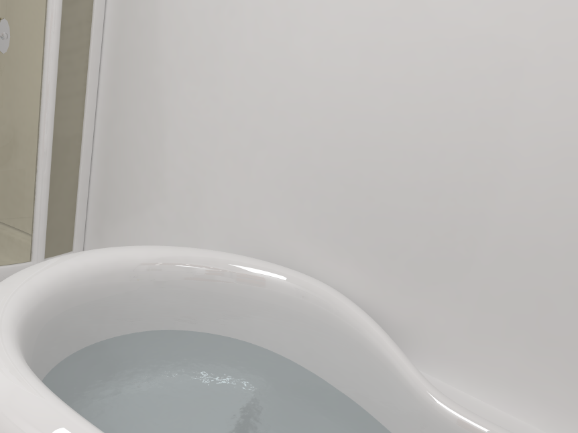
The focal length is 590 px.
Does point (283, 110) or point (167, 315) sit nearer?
point (167, 315)

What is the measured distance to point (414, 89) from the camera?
1.54 m

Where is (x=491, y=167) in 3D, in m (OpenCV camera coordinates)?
(0.49, -0.12, 1.45)

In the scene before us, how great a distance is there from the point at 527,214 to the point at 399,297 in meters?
0.41

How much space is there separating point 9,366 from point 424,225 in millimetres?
1033

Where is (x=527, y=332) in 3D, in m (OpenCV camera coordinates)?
(0.58, 0.28, 1.44)

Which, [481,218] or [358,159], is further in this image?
[358,159]

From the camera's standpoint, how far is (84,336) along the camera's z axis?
1499mm

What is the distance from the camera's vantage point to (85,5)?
2.13 metres

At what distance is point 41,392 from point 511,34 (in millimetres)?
1235

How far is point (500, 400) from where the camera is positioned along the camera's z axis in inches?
59.0

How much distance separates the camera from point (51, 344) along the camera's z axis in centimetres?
137

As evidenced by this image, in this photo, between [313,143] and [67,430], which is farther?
[313,143]

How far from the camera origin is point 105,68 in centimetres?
225

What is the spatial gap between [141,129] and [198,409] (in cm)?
117

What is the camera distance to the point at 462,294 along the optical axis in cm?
153

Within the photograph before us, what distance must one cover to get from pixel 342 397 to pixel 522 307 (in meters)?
0.50

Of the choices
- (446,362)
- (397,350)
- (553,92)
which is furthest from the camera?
(446,362)

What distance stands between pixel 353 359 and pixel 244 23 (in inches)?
41.6

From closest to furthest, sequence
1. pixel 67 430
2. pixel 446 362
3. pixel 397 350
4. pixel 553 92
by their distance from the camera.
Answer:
pixel 67 430, pixel 553 92, pixel 397 350, pixel 446 362

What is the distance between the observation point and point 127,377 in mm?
1418

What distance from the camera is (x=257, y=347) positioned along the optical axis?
1696 mm

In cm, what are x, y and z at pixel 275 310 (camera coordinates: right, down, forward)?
(-4, 27, 168)
